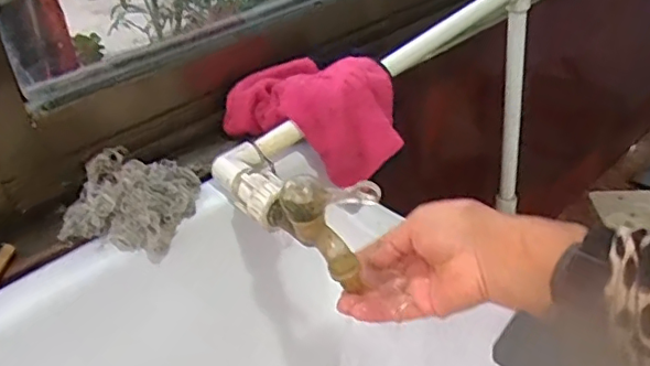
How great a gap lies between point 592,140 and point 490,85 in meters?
0.81

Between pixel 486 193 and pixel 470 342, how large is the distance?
2.220 ft

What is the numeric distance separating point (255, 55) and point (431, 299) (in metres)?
0.45

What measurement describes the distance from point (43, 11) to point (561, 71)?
203.4cm

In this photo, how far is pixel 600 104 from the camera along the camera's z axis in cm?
180.2

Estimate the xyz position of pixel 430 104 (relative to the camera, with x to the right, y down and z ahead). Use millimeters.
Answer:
(193, -145, 1153)

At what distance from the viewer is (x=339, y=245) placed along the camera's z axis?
0.46m

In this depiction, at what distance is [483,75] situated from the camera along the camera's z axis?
111.6cm

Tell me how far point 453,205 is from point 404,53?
0.42 metres

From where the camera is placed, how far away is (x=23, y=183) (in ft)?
1.71

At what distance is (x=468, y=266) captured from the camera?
422 millimetres

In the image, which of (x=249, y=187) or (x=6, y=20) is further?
(x=6, y=20)

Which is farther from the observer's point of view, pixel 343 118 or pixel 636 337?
pixel 343 118

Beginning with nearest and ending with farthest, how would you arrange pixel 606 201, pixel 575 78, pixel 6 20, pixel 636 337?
pixel 636 337 → pixel 606 201 → pixel 575 78 → pixel 6 20

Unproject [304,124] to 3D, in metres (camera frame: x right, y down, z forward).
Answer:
(-0.019, -0.055, 0.583)

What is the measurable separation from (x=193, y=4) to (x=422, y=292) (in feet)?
5.80

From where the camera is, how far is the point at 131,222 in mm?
489

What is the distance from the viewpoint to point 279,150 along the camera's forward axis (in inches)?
22.80

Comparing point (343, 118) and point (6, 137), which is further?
point (343, 118)

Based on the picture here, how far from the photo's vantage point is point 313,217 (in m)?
0.45

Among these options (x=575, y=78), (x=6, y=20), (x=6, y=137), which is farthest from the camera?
(x=6, y=20)

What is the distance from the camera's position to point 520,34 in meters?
0.79

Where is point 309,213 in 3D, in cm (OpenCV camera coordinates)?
(-1.1, 2.1, 44.5)
